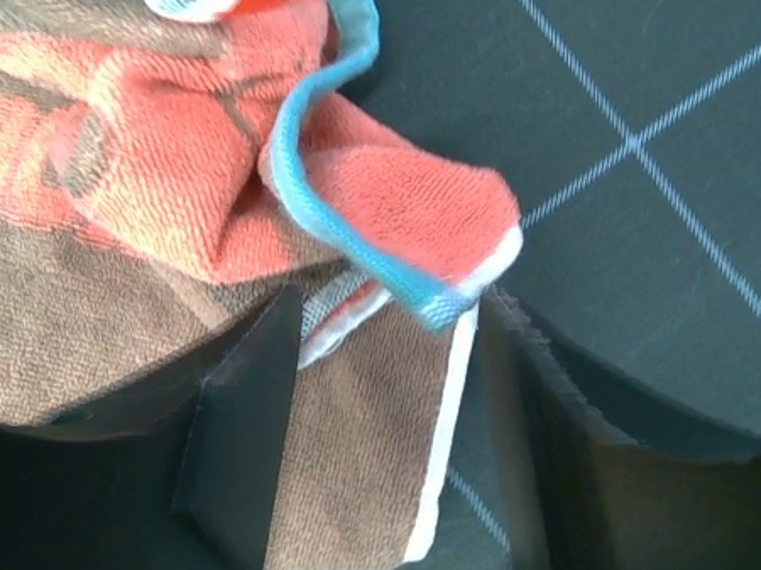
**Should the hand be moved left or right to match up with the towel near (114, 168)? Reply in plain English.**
Left for the towel near (114, 168).

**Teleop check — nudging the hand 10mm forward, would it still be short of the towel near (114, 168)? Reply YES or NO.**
YES

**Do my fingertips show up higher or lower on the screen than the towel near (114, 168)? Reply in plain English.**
The fingertips are lower in the picture.

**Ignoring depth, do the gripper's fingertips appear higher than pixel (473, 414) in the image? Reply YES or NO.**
YES.

